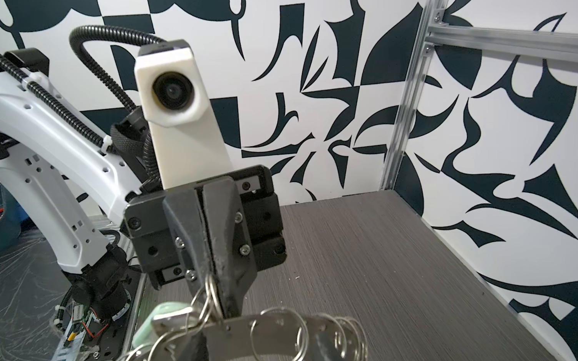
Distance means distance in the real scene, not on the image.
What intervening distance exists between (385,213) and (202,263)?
71.7 cm

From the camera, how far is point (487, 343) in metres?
0.473

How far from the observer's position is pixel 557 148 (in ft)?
1.580

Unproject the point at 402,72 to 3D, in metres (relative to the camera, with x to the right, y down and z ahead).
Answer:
(0.295, -0.268, 0.743)

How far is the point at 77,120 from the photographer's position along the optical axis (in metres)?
0.265

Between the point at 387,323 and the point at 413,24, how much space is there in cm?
64.8

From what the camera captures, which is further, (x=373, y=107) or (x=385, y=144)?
(x=385, y=144)

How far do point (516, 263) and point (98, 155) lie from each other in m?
0.730

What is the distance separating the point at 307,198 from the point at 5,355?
2.531 ft

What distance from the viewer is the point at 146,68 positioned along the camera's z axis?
0.403 ft

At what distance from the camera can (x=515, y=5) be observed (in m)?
0.523

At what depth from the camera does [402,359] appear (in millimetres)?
439

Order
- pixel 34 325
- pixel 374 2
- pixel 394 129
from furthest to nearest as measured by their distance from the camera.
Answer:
pixel 394 129 → pixel 374 2 → pixel 34 325

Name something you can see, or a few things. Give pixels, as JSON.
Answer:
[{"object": "keyring", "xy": [247, 335]}]

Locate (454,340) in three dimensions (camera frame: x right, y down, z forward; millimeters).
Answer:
(285, 263, 472)

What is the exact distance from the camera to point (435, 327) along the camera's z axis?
0.491m

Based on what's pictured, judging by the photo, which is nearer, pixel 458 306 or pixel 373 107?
pixel 458 306

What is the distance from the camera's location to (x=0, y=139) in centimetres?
27.0
